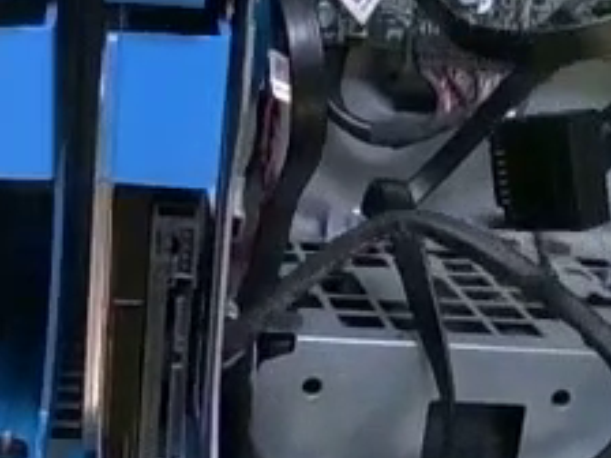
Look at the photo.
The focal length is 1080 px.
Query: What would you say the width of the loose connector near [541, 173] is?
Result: 1.3 centimeters
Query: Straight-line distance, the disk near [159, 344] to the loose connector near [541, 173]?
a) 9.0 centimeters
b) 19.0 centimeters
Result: a) 9.0 centimeters
